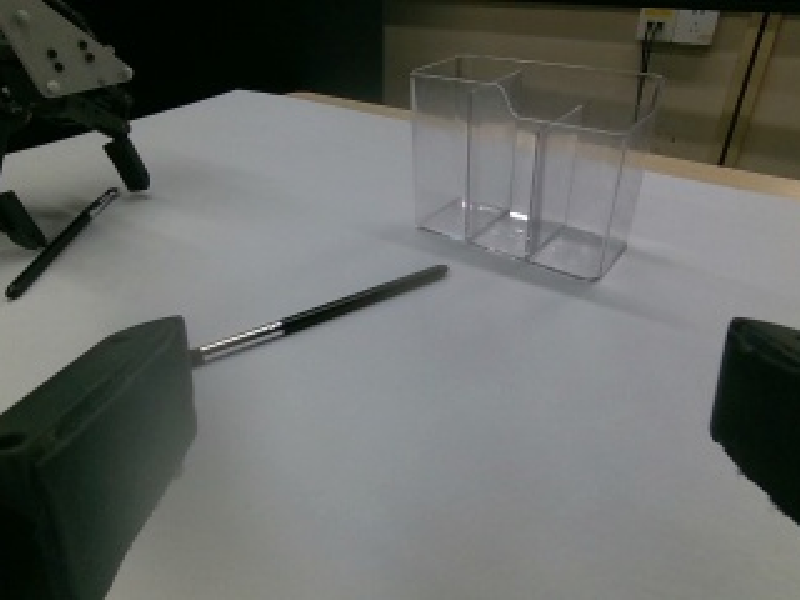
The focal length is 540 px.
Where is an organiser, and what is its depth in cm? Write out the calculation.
Pixel: (531, 161)
Endpoints: (505, 255), (540, 61)
Size in pixels = sqrt((540 - 505)^2 + (255 - 61)^2) = 197 px
True size ≈ 11.6 cm
Depth = focal length * true size / size in pixels = 540 * 11.6 / 197 = 31.8 cm
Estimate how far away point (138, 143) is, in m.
0.539
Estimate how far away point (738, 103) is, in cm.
129.4
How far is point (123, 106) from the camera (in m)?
0.393
